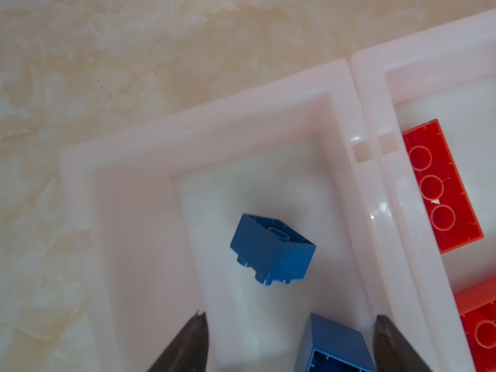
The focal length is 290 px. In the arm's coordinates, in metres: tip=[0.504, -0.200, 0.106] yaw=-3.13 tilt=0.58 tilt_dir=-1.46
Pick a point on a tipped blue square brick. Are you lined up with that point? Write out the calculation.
Tipped blue square brick: pixel (273, 253)
Going straight down, the gripper lands at: (294, 280)
Error right in the picture ~ -0.010 m
Error up in the picture ~ 0.014 m
Picture right, in the arm's axes = (cos(yaw), sin(yaw)) = (cos(-3.13), sin(-3.13)) = (-1.000, -0.012)
Picture up, in the arm's axes = (-sin(yaw), cos(yaw)) = (0.012, -1.000)
Move = error right * picture right + error up * picture up = -0.010 * (-1.000, -0.012) + 0.014 * (0.012, -1.000) = (0.010, -0.014) m
New position = tip + move = (0.504, -0.200) + (0.010, -0.014) = (0.514, -0.214) m
Length of the move = sqrt(0.010**2 + (-0.014)**2) = 0.017 m
Lined up (within 0.02 m)? 0.017 < 0.02, so yes
